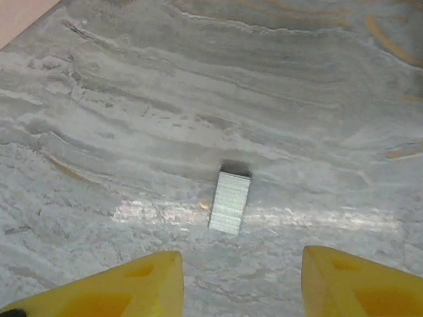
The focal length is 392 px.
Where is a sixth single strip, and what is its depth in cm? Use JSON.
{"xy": [229, 199], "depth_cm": 15.4}
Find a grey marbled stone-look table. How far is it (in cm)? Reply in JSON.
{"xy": [317, 29], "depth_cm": 13.6}
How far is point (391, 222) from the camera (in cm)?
15.0
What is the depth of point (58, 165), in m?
0.161
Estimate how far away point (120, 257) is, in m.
0.167
